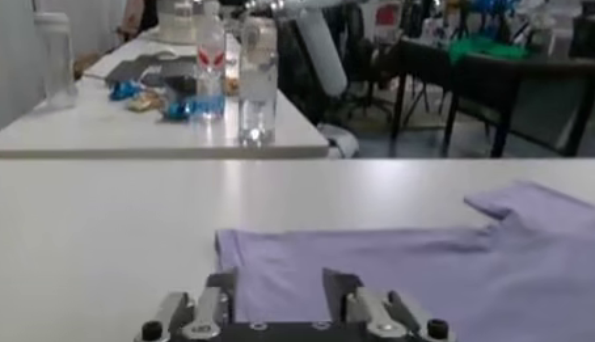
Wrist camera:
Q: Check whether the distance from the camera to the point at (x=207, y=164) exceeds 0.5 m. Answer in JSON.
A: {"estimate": true}
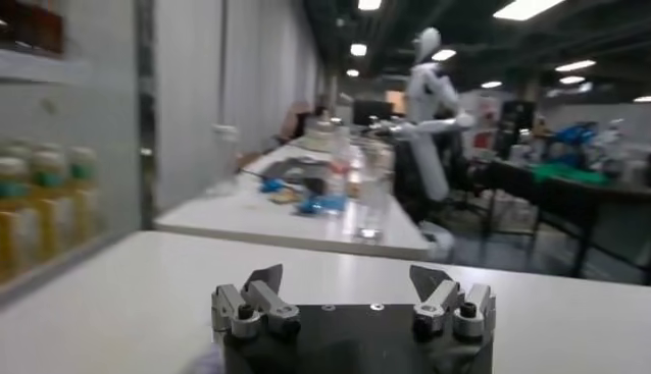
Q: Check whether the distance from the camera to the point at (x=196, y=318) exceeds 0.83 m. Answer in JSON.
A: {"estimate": false}
